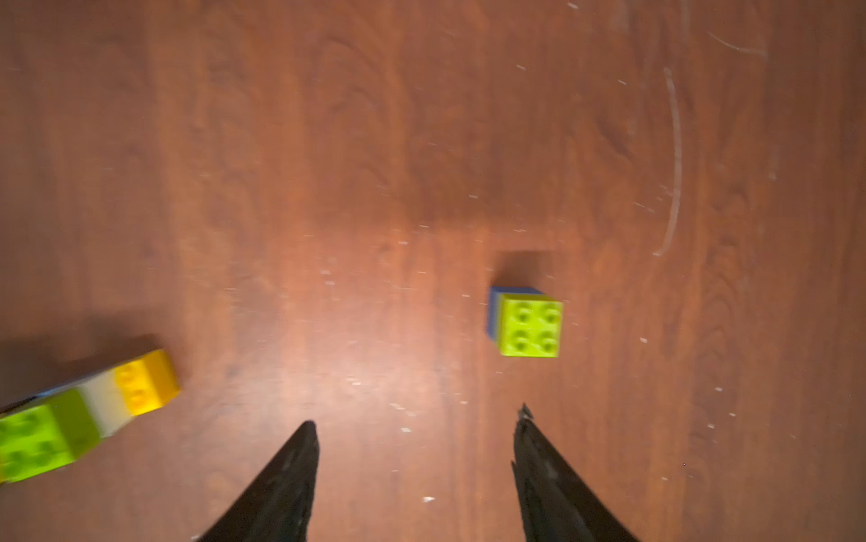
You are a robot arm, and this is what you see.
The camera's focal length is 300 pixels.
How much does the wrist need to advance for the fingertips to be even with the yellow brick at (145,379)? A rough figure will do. 7cm
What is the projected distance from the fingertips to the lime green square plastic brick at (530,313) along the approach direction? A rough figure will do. 8cm
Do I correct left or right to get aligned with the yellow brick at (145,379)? left
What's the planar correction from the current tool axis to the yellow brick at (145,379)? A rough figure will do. 17cm to the left; 5cm down
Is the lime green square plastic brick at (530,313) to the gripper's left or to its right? right
